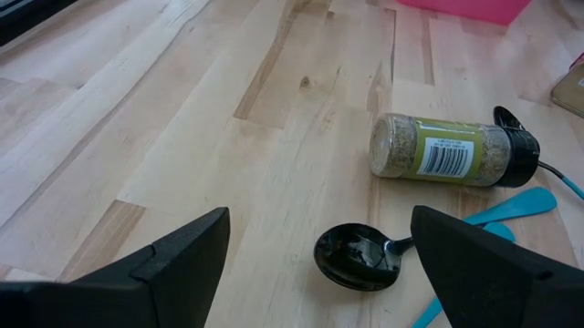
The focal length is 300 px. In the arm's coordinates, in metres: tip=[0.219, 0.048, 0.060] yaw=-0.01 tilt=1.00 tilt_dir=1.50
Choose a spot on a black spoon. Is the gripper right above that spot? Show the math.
Black spoon: pixel (358, 258)
Where the gripper would land: (300, 280)
Error right in the image: about 0.028 m
Error up in the image: about 0.005 m
Image right, in the arm's axes = (cos(yaw), sin(yaw)) = (cos(-0.01), sin(-0.01)) = (1.000, -0.010)
Image up, in the arm's axes = (-sin(yaw), cos(yaw)) = (0.010, 1.000)
Move = error right * image right + error up * image up = 0.028 * (1.000, -0.010) + 0.005 * (0.010, 1.000) = (0.028, 0.005) m
New position = tip + move = (0.219, 0.048) + (0.028, 0.005) = (0.247, 0.053) m
Distance to move = sqrt(0.028^2 + 0.005^2) = 0.028 m
Lined up (within 0.02 m)? 0.028 >= 0.02, so no
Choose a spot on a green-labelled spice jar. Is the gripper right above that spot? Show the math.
Green-labelled spice jar: pixel (447, 150)
Where the gripper would land: (300, 280)
Error right in the image: about 0.093 m
Error up in the image: about 0.074 m
Image right, in the arm's axes = (cos(yaw), sin(yaw)) = (cos(-0.01), sin(-0.01)) = (1.000, -0.010)
Image up, in the arm's axes = (-sin(yaw), cos(yaw)) = (0.010, 1.000)
Move = error right * image right + error up * image up = 0.093 * (1.000, -0.010) + 0.074 * (0.010, 1.000) = (0.094, 0.073) m
New position = tip + move = (0.219, 0.048) + (0.094, 0.073) = (0.313, 0.121) m
Distance to move = sqrt(0.094^2 + 0.073^2) = 0.119 m
Lined up (within 0.02 m)? 0.119 >= 0.02, so no
